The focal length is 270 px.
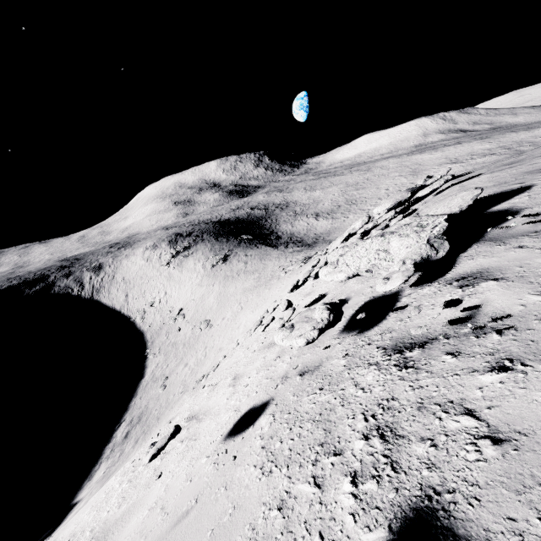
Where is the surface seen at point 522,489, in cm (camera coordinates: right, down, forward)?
(105, 91, 112)

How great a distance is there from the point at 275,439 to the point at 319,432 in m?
0.59

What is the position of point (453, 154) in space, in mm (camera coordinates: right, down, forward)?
(49431, -31394, 73062)

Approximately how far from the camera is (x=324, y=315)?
3.36 meters

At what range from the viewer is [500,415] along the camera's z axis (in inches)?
56.8

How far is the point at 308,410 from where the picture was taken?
2.78 meters

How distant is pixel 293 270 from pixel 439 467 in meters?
35.5

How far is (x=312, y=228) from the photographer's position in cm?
6581

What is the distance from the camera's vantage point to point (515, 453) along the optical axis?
1251 mm

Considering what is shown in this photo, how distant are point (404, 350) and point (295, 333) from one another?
4.29ft

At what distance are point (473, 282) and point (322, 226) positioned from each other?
64123 mm

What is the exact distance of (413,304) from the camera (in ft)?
10.7

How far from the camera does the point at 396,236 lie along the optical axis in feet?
13.2

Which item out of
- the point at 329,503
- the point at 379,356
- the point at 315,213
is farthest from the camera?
the point at 315,213

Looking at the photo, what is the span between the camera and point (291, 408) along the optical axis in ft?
9.98

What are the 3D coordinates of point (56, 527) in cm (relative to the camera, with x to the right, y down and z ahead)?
(-1463, 1757, 1847)

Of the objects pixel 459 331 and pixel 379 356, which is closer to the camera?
pixel 459 331

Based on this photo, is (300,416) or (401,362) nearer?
(401,362)

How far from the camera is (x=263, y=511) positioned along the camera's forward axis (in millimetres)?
1964

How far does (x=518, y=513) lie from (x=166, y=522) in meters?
2.98

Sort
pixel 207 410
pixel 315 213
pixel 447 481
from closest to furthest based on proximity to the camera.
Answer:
1. pixel 447 481
2. pixel 207 410
3. pixel 315 213

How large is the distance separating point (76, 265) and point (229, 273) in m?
47.3

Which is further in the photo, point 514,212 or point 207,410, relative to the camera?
point 207,410
